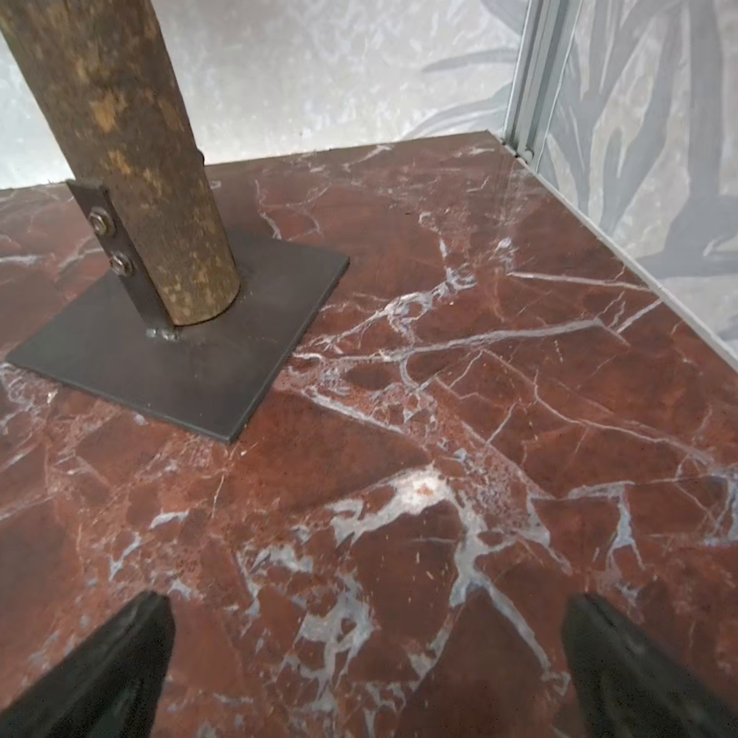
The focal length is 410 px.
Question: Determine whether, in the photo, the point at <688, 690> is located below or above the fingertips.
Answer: Below.

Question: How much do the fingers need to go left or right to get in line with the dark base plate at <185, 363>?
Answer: 9.8 cm left.

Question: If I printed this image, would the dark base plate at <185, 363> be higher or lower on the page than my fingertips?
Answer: Higher.

